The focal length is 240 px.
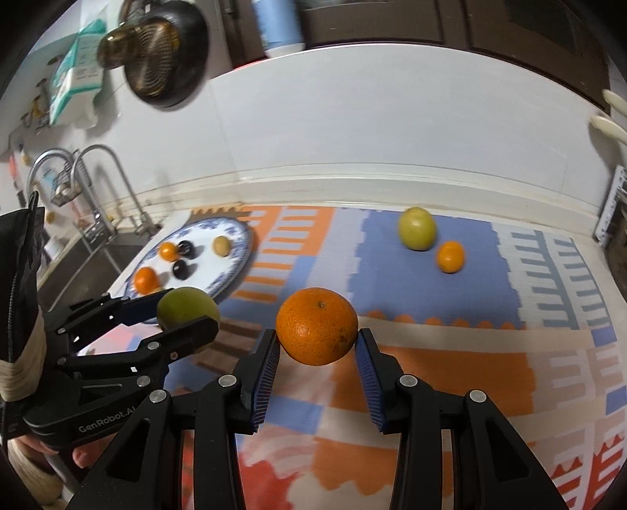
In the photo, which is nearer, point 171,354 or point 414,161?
point 171,354

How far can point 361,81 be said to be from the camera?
24.5cm

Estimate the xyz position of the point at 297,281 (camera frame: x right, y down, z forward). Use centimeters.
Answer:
(-2.2, 1.2, 26.6)

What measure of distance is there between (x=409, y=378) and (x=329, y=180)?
33.5 cm

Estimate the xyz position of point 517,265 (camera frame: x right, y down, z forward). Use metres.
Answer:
(0.251, -0.006, 0.226)

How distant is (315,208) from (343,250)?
0.104 meters

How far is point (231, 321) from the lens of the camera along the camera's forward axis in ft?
0.776

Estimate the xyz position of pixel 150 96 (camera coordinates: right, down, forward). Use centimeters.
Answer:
(-30.3, -31.4, 27.1)

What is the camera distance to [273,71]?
0.845ft

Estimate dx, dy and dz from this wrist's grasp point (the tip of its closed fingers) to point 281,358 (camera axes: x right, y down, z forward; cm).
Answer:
(-3.3, 4.1, 7.1)

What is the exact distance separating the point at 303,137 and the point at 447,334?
1.072 feet

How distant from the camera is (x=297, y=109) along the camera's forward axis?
298 mm

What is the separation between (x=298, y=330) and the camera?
10.4 centimetres

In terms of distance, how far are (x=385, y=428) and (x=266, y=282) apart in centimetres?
22.6

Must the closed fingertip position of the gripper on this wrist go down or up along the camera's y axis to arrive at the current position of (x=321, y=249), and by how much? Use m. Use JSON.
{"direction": "up", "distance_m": 0.062}

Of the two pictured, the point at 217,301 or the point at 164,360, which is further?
the point at 217,301

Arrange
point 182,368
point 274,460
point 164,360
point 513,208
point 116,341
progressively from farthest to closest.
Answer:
point 513,208 > point 116,341 > point 182,368 > point 274,460 > point 164,360

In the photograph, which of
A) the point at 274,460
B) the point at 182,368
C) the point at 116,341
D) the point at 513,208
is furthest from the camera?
the point at 513,208

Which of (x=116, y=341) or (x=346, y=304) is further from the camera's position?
(x=116, y=341)

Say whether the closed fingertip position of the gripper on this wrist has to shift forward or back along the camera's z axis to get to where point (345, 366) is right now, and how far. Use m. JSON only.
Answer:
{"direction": "forward", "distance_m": 0.057}

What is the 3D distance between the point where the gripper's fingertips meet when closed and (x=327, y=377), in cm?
7.3

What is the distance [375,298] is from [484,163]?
26.8cm

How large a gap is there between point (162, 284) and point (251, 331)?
17.7cm

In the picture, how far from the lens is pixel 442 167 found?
302mm

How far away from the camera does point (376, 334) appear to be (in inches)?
8.04

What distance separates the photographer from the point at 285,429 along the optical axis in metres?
0.153

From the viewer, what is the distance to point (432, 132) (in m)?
0.269
